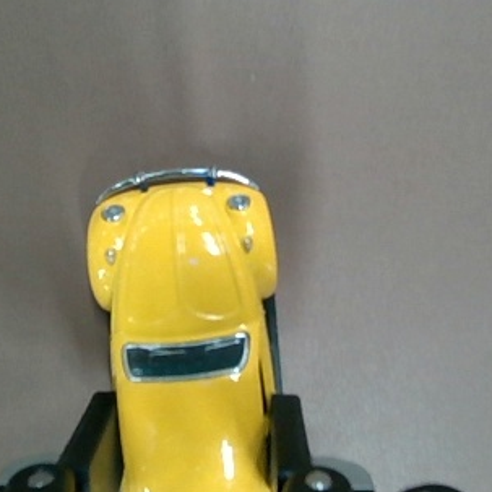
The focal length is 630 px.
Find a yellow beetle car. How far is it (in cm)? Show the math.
Pixel: (181, 252)
Endpoints: (112, 376), (277, 360)
Apparent size = √((277 − 112)² + (376 − 360)²) = 166 px
Physical size ≈ 3.9 cm
Distance from the camera = focal length × physical size ÷ apparent size = 630 × 3.9 ÷ 166 = 14.8 cm
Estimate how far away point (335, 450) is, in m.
0.178
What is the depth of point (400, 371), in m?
0.175
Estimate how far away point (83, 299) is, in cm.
16.7
